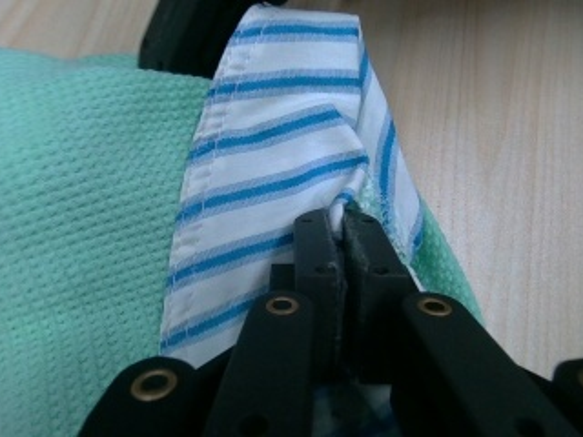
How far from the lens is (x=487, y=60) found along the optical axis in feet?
0.523

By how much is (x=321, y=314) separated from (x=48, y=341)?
0.076 m

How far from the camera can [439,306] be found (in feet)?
0.233

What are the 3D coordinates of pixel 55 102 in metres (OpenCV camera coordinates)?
(-0.065, -0.032, 0.109)

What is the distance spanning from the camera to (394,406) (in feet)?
0.247

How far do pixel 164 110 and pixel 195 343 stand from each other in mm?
55

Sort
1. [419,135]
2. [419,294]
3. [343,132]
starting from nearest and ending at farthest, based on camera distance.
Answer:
[419,294]
[343,132]
[419,135]

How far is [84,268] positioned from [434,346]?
0.261 ft

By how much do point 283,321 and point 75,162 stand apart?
0.077 metres

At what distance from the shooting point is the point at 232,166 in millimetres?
93

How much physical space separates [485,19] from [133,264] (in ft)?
0.565

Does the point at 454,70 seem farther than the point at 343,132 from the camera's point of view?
Yes

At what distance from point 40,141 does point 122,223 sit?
39 mm

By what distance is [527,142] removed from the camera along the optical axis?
14.6 cm

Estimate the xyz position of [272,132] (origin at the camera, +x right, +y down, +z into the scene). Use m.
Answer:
(-0.005, -0.021, 0.095)

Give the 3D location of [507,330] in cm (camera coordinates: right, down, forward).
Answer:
(6.8, 3.5, 12.2)

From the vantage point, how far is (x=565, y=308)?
0.125 metres

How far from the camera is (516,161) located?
0.470 feet

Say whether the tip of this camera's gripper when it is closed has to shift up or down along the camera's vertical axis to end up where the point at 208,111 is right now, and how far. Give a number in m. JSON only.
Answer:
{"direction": "up", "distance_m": 0.031}

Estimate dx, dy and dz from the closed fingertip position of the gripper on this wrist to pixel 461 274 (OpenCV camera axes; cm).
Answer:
(3.8, 1.0, 0.3)

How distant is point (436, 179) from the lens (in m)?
0.139

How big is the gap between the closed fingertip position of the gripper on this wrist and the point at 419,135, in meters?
0.061

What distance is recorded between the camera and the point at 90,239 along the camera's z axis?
0.337 feet

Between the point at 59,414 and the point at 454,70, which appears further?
the point at 454,70

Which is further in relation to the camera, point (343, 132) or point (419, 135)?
point (419, 135)

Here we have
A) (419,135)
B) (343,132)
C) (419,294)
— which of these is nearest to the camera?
(419,294)

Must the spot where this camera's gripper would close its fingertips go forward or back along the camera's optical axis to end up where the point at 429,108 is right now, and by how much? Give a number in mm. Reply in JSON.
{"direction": "forward", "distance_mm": 38}
